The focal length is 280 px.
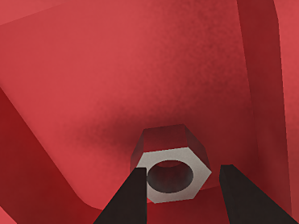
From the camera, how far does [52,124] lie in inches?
5.04

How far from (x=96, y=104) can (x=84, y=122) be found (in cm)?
1.1

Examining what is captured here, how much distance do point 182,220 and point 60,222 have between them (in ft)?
0.193

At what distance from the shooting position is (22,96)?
0.394 feet

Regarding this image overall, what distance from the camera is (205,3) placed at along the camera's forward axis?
0.100 metres

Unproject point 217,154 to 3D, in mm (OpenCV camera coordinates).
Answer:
(34, 21, 139)

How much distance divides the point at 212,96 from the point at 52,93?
6.8 cm

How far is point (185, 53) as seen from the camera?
4.33 inches

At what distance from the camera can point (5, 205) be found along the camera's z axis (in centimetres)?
10.2

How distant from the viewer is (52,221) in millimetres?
126

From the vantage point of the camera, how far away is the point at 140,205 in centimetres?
8.4

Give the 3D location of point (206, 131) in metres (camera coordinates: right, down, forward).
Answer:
(0.027, 0.009, 0.131)

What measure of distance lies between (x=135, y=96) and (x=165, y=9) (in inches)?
1.51

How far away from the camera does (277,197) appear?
0.391 ft
